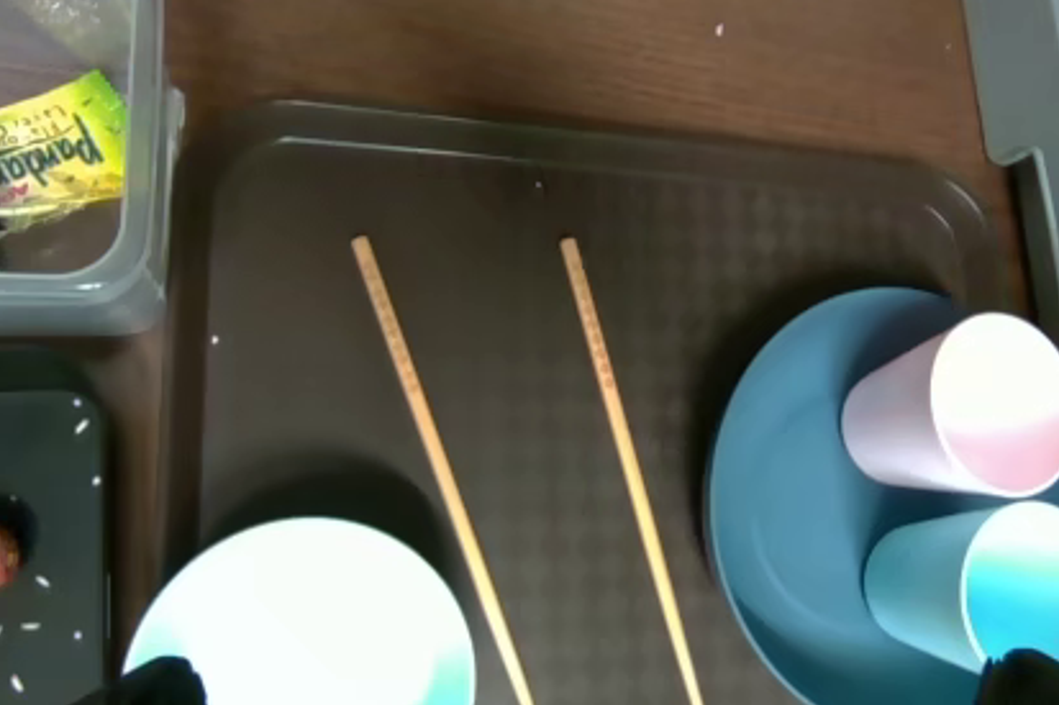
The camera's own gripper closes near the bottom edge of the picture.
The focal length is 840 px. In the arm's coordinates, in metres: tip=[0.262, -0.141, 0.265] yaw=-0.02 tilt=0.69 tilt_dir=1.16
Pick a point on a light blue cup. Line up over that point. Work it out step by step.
Light blue cup: at (988, 580)
Where the gripper would land: (398, 593)
Gap right in the picture ≈ 0.257 m
Gap up in the picture ≈ 0.004 m
Picture right, in the arm's axes = (cos(yaw), sin(yaw)) = (cos(-0.02), sin(-0.02)) = (1.000, -0.020)
Picture up, in the arm's axes = (-sin(yaw), cos(yaw)) = (0.020, 1.000)
Move = gap right · picture right + gap up · picture up = 0.257 · (1.000, -0.020) + 0.004 · (0.020, 1.000) = (0.257, -0.001) m
Goal = tip + move = (0.262, -0.141) + (0.257, -0.001) = (0.519, -0.142) m
Length of the move = √(0.257² + (-0.001)²) = 0.257 m
Already lined up (within 0.02 m)? 0.257 ≥ 0.02, so no
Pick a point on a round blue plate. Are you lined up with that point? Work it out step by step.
Round blue plate: at (801, 514)
Where the gripper would land: (398, 593)
Gap right in the picture ≈ 0.190 m
Gap up in the picture ≈ 0.035 m
Picture right, in the arm's axes = (cos(yaw), sin(yaw)) = (cos(-0.02), sin(-0.02)) = (1.000, -0.020)
Picture up, in the arm's axes = (-sin(yaw), cos(yaw)) = (0.020, 1.000)
Move = gap right · picture right + gap up · picture up = 0.190 · (1.000, -0.020) + 0.035 · (0.020, 1.000) = (0.191, 0.031) m
Goal = tip + move = (0.262, -0.141) + (0.191, 0.031) = (0.453, -0.110) m
Length of the move = √(0.191² + 0.031²) = 0.193 m
Lined up (within 0.02 m)? 0.193 ≥ 0.02, so no
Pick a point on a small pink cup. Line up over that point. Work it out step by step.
Small pink cup: at (960, 414)
Where the gripper would land: (398, 593)
Gap right in the picture ≈ 0.233 m
Gap up in the picture ≈ 0.076 m
Picture right, in the arm's axes = (cos(yaw), sin(yaw)) = (cos(-0.02), sin(-0.02)) = (1.000, -0.020)
Picture up, in the arm's axes = (-sin(yaw), cos(yaw)) = (0.020, 1.000)
Move = gap right · picture right + gap up · picture up = 0.233 · (1.000, -0.020) + 0.076 · (0.020, 1.000) = (0.235, 0.071) m
Goal = tip + move = (0.262, -0.141) + (0.235, 0.071) = (0.497, -0.070) m
Length of the move = √(0.235² + 0.071²) = 0.245 m
Already lined up (within 0.02 m)? 0.245 ≥ 0.02, so no
